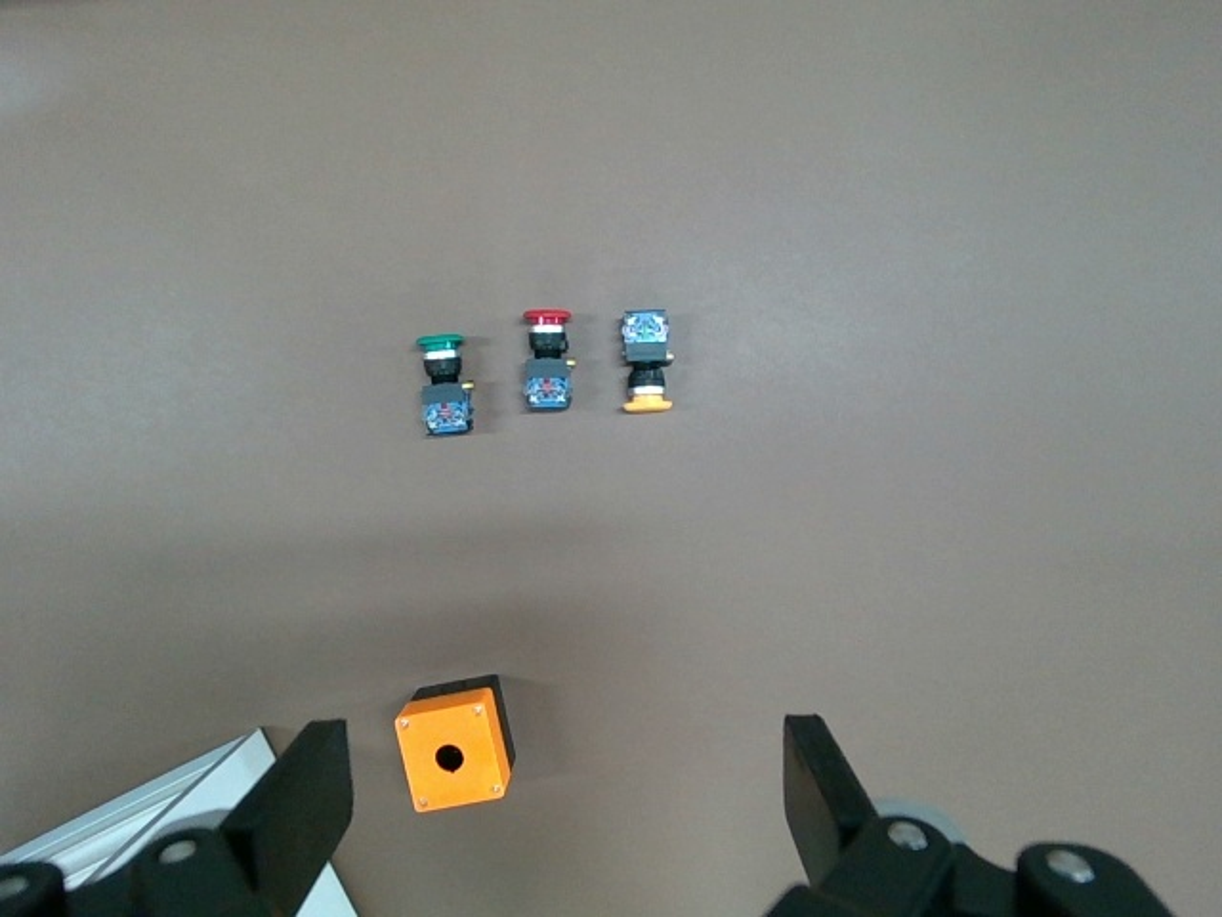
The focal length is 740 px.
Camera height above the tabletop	23.9 inches.
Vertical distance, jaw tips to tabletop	17.7 inches.
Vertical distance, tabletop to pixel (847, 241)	0.0 inches.
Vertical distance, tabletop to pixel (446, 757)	2.2 inches.
